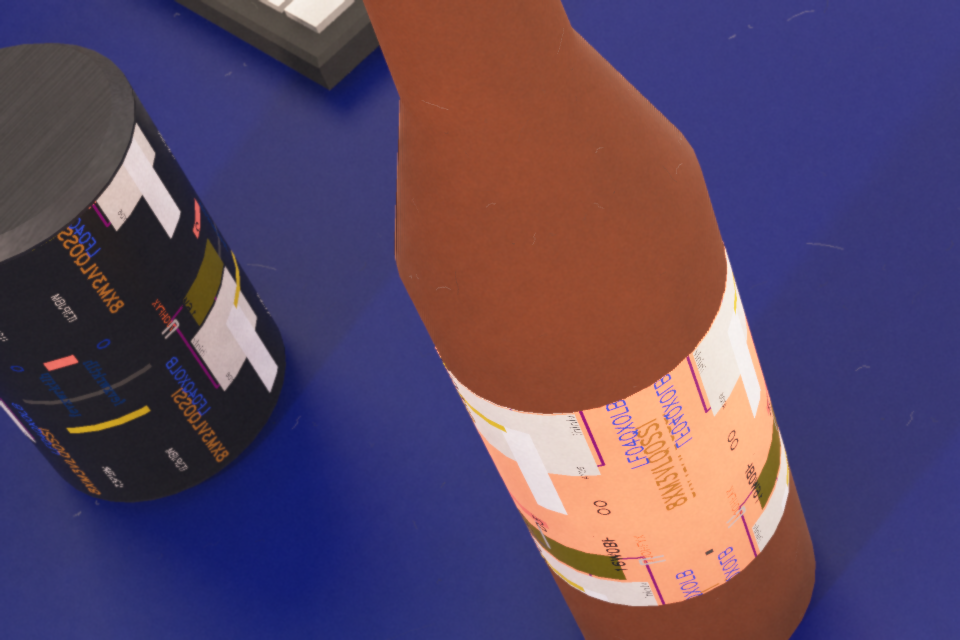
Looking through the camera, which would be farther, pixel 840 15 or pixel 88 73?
pixel 840 15

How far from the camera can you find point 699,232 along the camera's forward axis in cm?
35.1

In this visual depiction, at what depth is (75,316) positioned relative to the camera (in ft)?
1.52

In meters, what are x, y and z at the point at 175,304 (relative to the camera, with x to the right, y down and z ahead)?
(-0.076, -0.004, 0.482)

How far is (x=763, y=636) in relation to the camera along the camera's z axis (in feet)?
1.44

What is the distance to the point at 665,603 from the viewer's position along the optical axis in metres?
0.42

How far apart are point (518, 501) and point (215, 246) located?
0.13 meters

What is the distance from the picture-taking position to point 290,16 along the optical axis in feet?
2.01

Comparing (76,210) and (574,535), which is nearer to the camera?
(574,535)

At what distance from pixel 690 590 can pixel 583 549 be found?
1.08 inches

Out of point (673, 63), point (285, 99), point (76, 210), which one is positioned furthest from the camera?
point (285, 99)

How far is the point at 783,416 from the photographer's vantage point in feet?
1.59

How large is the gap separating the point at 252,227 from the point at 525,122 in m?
0.27

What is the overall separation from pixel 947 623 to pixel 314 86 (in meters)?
0.27

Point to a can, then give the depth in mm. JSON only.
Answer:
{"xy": [118, 290], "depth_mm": 466}

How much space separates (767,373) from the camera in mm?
495

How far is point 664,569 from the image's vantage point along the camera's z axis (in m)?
0.41

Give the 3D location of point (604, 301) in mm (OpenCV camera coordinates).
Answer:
(22, -3, 340)
